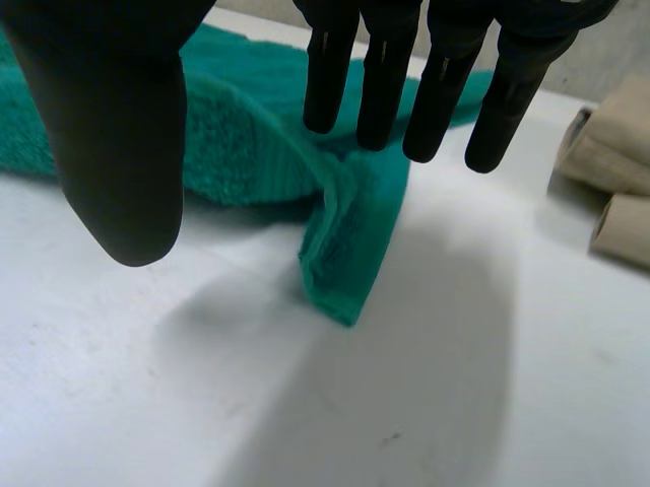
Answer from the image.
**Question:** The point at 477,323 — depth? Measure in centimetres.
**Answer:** about 15.4 centimetres

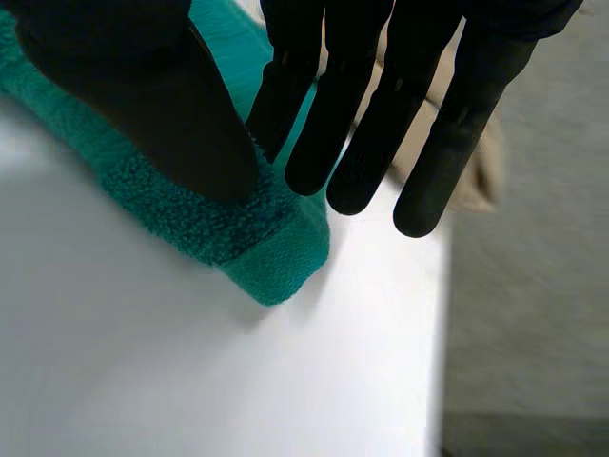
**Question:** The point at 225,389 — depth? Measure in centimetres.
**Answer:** about 16.7 centimetres

